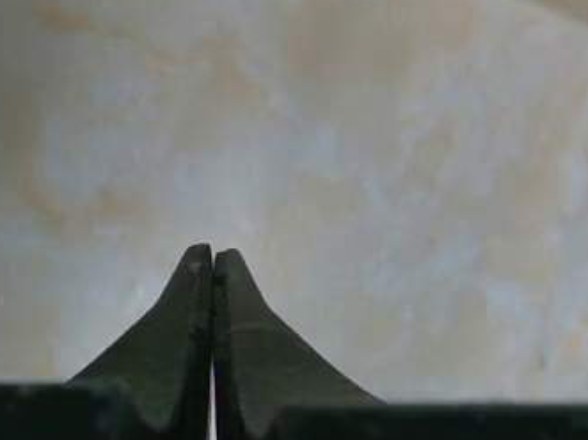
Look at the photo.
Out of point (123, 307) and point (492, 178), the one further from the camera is point (492, 178).
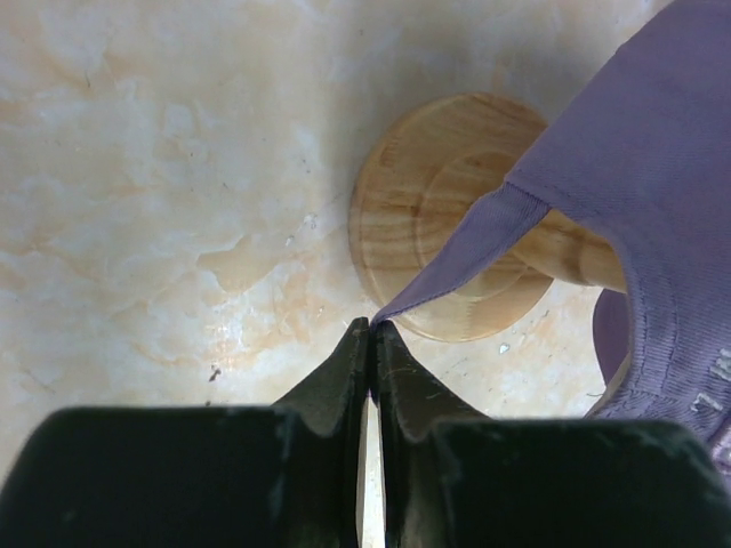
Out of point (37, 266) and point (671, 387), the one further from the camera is point (37, 266).
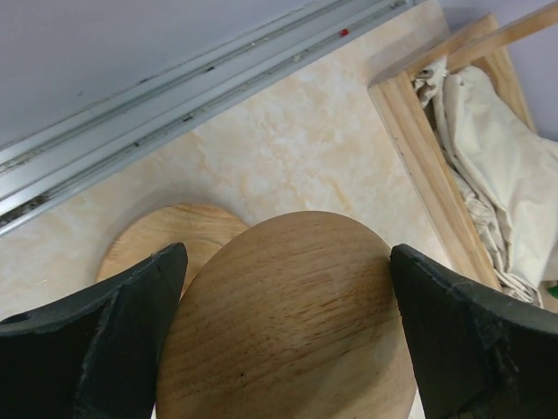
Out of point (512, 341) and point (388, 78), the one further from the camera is point (388, 78).
